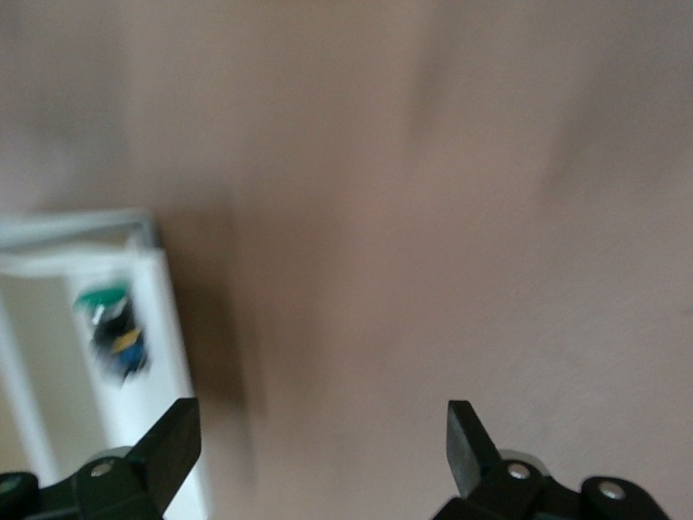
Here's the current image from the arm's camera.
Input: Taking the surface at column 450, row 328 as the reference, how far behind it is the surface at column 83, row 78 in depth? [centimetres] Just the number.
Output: 16.4
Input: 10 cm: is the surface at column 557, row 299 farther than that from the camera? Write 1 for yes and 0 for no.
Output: 1
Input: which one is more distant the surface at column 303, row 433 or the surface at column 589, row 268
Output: surface at column 303, row 433
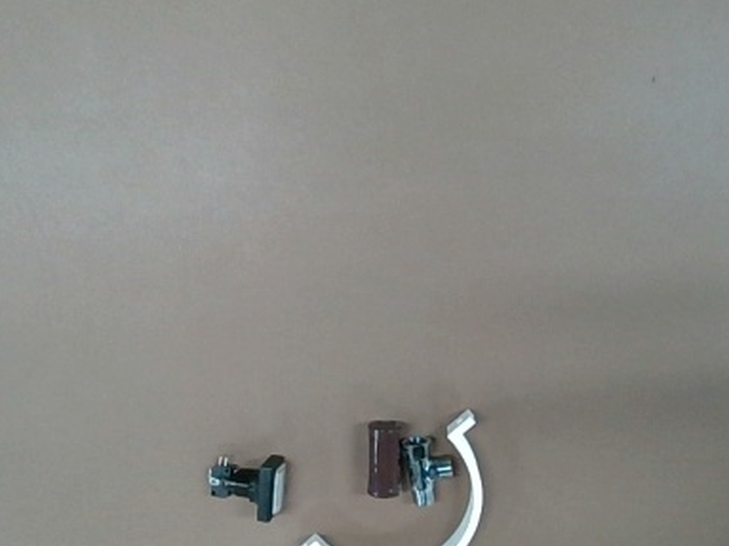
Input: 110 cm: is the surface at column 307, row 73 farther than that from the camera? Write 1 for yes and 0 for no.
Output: 0
